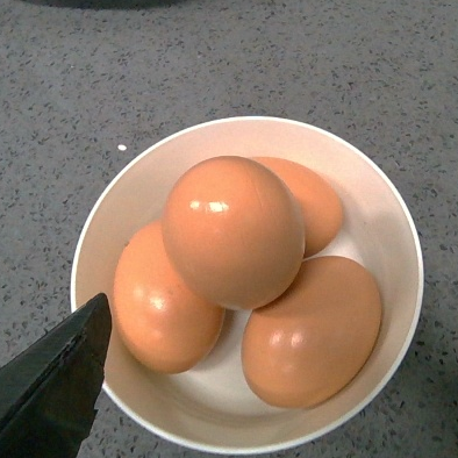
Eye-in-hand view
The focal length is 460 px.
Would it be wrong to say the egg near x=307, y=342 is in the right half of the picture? no
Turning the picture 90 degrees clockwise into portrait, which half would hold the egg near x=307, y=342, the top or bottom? bottom
